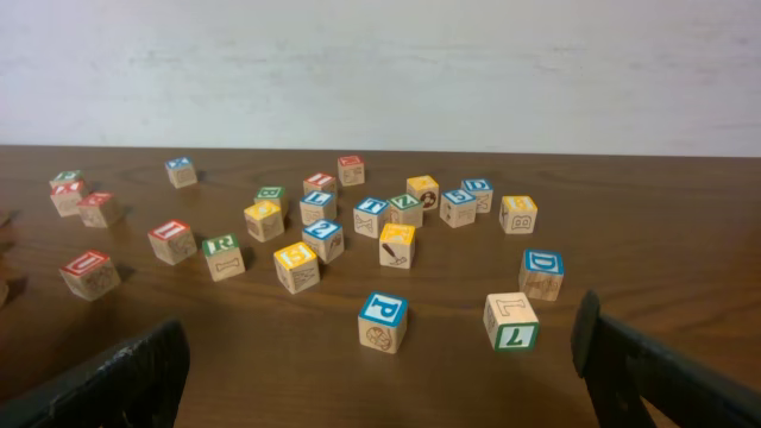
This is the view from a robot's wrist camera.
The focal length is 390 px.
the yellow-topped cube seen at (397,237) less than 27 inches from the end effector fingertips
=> Yes.
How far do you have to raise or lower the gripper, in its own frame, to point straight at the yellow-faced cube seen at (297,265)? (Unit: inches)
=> The TCP, moving up or down in the gripper frame to center on the yellow-faced cube seen at (297,265), needs to go 4.4 inches down.
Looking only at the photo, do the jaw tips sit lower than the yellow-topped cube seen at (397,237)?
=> Yes.
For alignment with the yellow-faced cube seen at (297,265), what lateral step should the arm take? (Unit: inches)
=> That's 2.8 inches left.
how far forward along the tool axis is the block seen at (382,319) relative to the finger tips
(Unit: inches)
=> 6.0 inches along the approach axis.
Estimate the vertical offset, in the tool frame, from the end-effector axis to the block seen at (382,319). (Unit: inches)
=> In the gripper frame, the vertical correction needed to align with the block seen at (382,319) is 4.6 inches down.
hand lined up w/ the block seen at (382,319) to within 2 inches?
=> No.
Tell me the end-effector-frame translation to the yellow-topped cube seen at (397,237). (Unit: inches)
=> Shift 0.7 inches right, 4.1 inches down and 10.0 inches forward.
